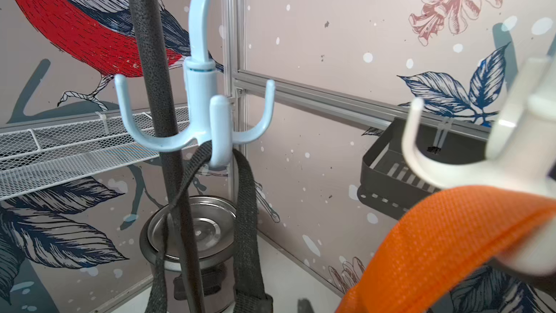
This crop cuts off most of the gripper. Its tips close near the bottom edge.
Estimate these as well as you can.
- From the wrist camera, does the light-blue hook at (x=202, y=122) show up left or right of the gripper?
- Left
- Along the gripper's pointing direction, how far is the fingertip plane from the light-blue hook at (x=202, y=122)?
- 6.7cm
